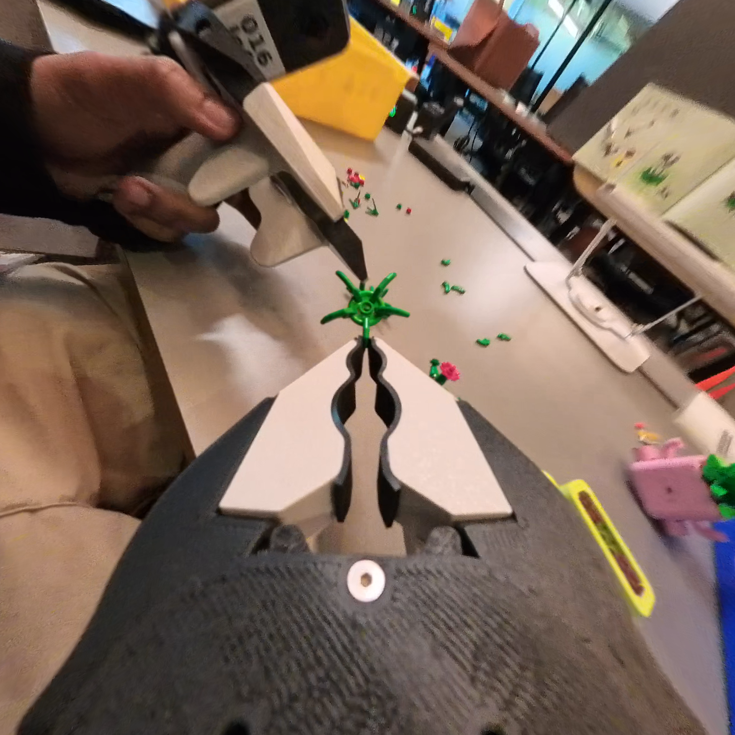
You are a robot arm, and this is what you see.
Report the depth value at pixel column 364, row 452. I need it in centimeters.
Somewhere near 18.6 cm.
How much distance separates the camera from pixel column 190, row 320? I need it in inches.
7.3 in or so.
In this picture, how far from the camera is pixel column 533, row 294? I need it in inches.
I'd estimate 18.1 in.
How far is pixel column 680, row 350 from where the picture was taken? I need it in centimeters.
Somewhere near 304.8 cm.
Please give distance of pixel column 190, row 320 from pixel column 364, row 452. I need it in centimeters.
~13.2 cm
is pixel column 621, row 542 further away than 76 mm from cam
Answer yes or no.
Yes
